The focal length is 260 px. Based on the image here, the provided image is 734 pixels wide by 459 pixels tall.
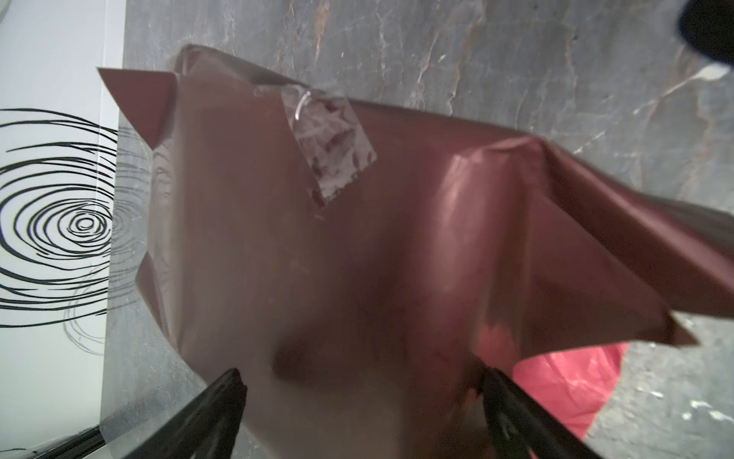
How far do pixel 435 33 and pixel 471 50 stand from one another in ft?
0.073

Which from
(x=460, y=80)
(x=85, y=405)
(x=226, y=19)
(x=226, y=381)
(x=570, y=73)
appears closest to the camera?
(x=226, y=381)

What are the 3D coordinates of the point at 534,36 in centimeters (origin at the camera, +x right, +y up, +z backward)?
(7.7, 8.3, -11.6)

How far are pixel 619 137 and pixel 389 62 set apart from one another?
11.6 cm

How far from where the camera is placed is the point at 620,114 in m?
0.104

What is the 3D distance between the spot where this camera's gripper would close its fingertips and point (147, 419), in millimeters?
476

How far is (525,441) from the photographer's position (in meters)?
0.071

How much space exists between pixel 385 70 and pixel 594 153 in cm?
11.2

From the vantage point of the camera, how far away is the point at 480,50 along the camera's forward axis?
0.127 meters

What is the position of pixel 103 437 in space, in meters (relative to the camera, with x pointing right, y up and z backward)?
(-0.531, -0.389, -0.519)

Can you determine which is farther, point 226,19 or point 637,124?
point 226,19

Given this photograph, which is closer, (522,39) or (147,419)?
(522,39)

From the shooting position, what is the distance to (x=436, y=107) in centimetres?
13.9

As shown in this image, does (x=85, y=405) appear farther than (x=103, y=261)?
Yes

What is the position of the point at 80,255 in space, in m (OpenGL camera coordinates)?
(-0.460, -0.034, -0.414)

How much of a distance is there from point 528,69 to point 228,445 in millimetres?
183

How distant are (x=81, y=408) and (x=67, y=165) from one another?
45.7cm

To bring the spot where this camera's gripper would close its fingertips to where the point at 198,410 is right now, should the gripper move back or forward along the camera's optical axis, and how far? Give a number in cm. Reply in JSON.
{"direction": "back", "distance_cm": 2.4}

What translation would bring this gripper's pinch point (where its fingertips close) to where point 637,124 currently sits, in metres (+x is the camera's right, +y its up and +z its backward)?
(0.108, 0.091, -0.006)

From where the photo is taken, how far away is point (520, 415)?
0.073m

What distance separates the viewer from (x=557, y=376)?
11.6 centimetres

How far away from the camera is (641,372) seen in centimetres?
10.6

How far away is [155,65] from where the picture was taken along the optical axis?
28.6 centimetres

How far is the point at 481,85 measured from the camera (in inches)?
5.03

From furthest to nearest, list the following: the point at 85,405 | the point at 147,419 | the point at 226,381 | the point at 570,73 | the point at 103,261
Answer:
1. the point at 85,405
2. the point at 103,261
3. the point at 147,419
4. the point at 570,73
5. the point at 226,381

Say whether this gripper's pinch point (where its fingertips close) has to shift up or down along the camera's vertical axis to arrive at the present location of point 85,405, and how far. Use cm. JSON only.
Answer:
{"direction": "down", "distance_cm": 26.9}

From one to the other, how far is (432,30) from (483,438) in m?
0.178
